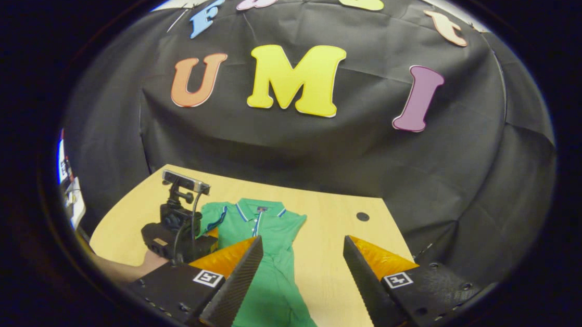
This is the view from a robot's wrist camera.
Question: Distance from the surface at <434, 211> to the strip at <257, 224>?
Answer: 795 millimeters

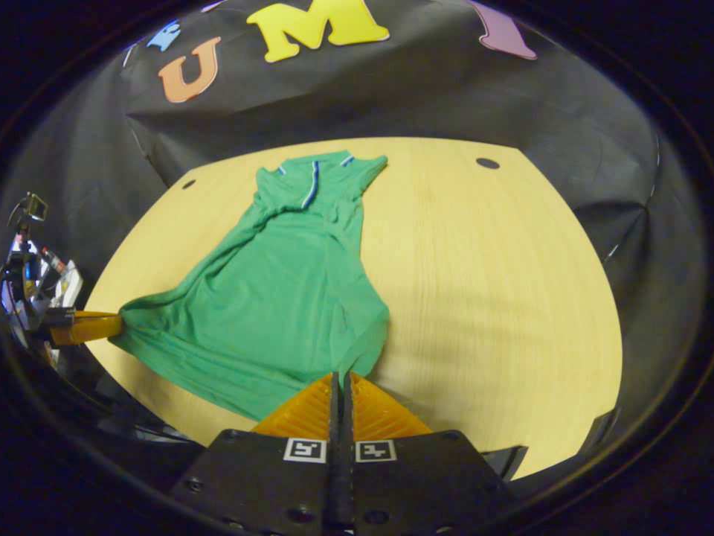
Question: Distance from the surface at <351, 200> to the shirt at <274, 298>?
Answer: 201 millimeters

